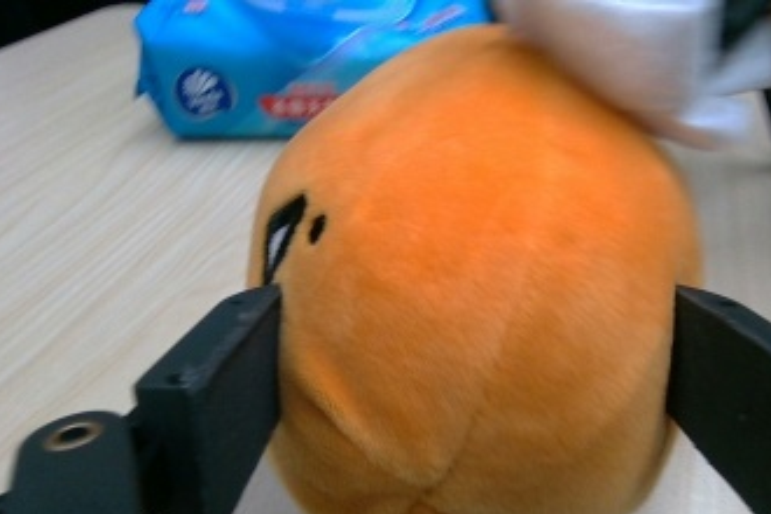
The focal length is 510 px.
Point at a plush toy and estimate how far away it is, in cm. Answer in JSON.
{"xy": [482, 234], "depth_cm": 7.4}
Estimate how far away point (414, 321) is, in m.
0.07
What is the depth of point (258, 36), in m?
0.27
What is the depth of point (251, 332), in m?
0.07
